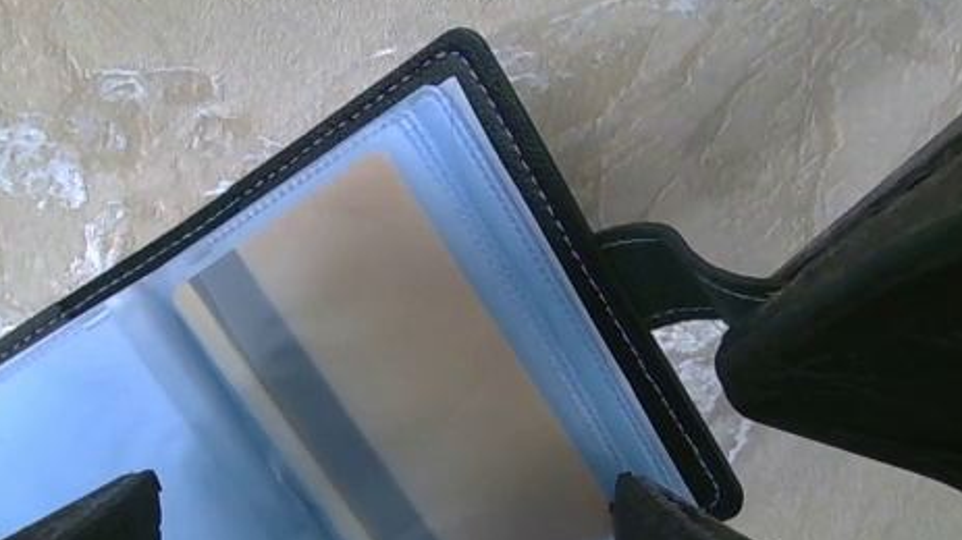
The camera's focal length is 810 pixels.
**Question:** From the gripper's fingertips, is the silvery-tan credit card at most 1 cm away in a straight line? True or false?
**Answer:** false

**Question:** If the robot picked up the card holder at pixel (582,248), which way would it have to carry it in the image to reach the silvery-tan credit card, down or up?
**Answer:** down

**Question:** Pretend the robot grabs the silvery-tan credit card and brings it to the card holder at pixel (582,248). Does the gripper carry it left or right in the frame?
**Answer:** right

